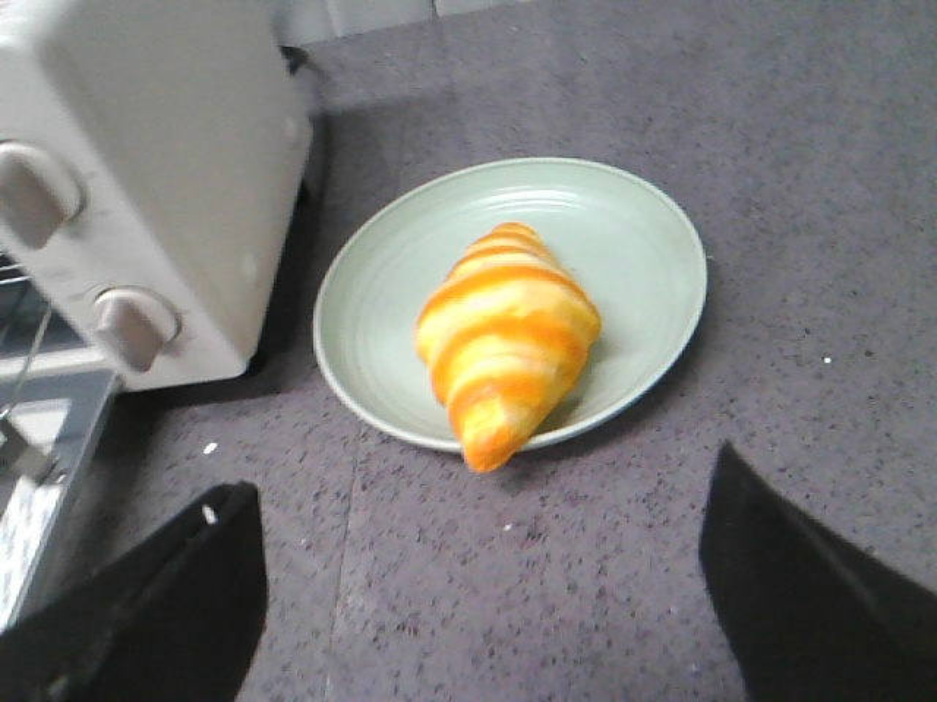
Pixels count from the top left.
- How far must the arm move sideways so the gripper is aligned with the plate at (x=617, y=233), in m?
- right 0.077 metres
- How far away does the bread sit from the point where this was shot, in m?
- 0.297 metres
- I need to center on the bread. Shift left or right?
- right
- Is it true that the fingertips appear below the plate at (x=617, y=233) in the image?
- yes
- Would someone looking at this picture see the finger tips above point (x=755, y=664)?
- yes
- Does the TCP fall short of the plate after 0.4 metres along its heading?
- no
